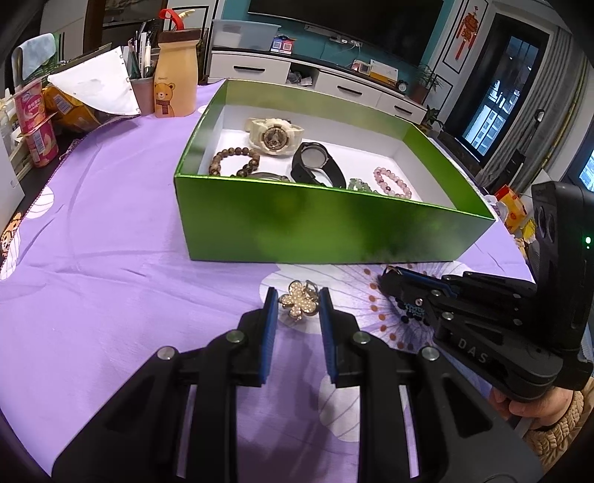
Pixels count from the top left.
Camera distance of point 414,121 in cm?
191.1
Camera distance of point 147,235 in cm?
15.0
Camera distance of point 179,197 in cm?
10.3
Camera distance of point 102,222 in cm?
14.2
